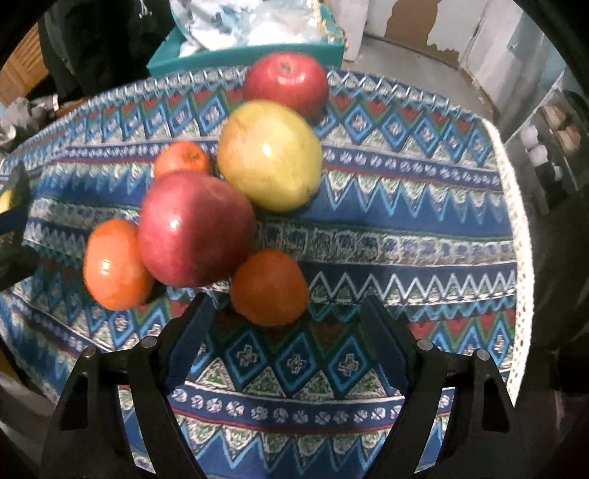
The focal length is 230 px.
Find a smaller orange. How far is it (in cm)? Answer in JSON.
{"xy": [268, 292], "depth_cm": 11.6}
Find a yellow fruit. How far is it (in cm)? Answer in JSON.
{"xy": [271, 155], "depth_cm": 12.4}
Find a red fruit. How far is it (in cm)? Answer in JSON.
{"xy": [293, 80], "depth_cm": 13.8}
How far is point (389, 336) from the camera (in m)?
0.078
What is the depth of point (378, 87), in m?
0.187
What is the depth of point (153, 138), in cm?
19.3
